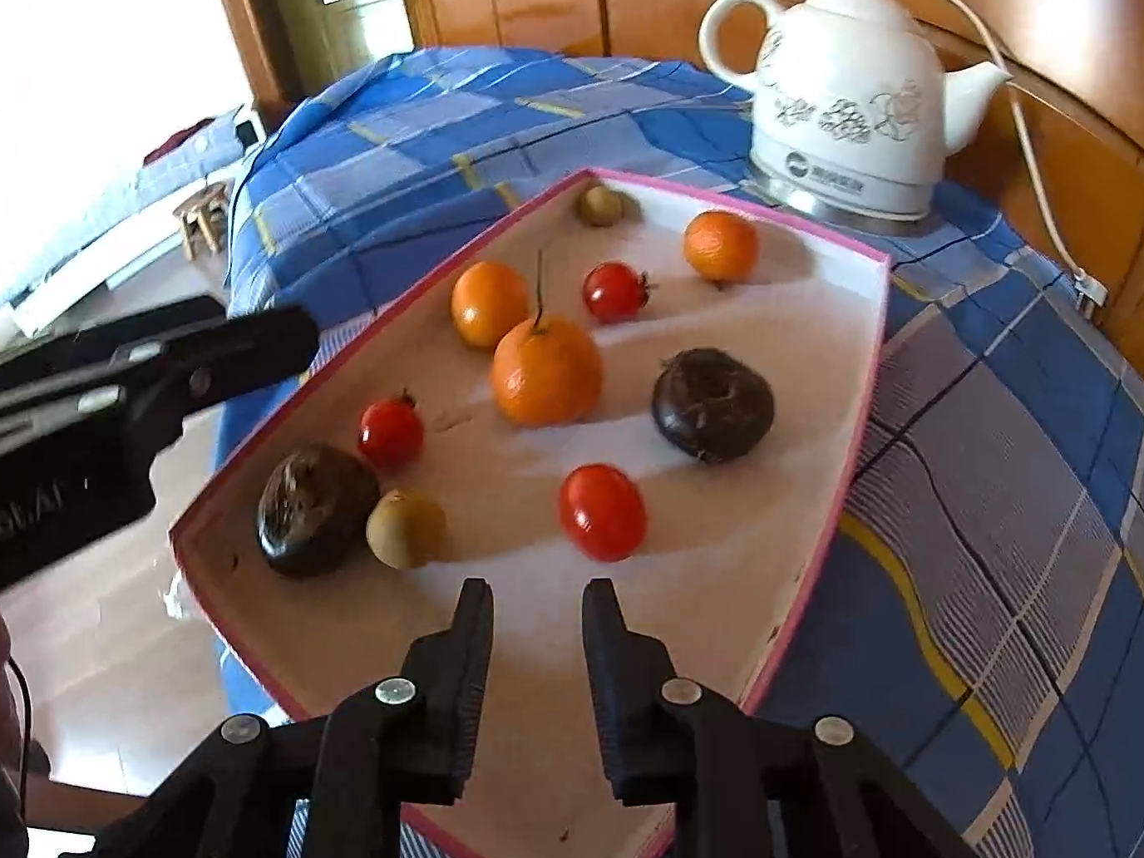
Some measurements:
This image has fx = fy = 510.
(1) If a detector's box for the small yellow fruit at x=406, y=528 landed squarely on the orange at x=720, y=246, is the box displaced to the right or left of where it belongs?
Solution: right
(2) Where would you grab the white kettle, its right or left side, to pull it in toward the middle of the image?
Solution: left
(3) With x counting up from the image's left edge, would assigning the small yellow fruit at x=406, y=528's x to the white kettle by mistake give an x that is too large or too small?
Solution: too small
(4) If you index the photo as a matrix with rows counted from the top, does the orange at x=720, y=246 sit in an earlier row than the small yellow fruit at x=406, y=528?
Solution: yes
